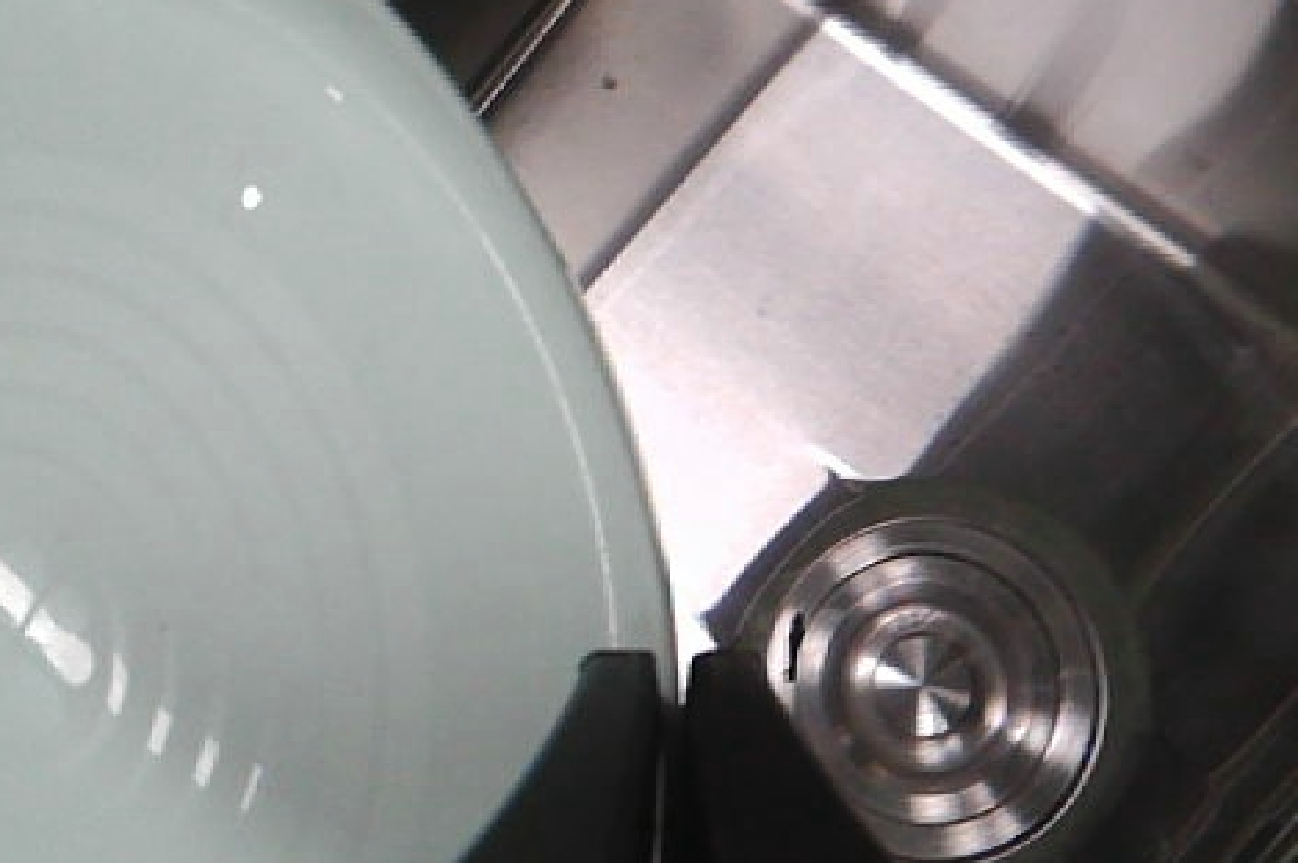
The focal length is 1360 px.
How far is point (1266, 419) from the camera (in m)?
0.418
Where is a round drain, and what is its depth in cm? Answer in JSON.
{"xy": [950, 667], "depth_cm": 43.8}
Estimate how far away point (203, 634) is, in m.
0.148
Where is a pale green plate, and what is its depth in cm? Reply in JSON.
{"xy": [220, 515], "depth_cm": 14.7}
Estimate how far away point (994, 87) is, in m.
0.461
